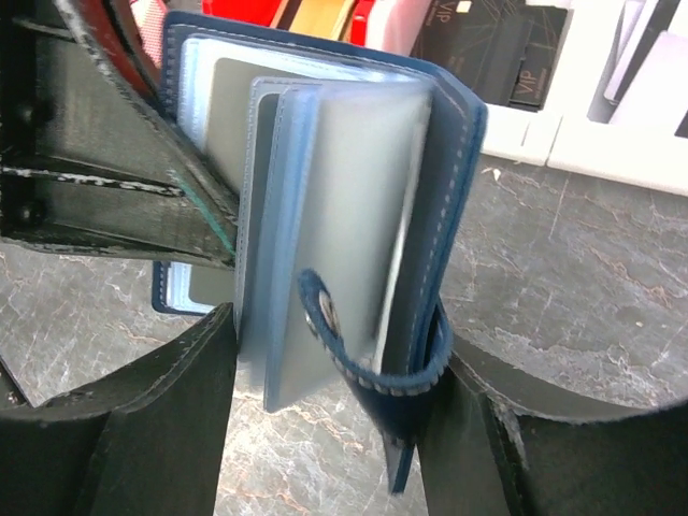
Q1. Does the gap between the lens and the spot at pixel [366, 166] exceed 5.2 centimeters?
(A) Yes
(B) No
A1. (A)

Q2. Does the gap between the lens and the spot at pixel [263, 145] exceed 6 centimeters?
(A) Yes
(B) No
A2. (A)

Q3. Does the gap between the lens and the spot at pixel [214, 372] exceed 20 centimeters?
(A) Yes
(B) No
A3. (B)

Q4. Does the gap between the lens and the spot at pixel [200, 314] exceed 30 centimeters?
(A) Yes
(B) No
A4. (B)

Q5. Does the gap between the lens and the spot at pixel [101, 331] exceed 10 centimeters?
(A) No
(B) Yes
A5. (B)

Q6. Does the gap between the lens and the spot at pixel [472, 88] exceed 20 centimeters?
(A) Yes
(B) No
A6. (A)

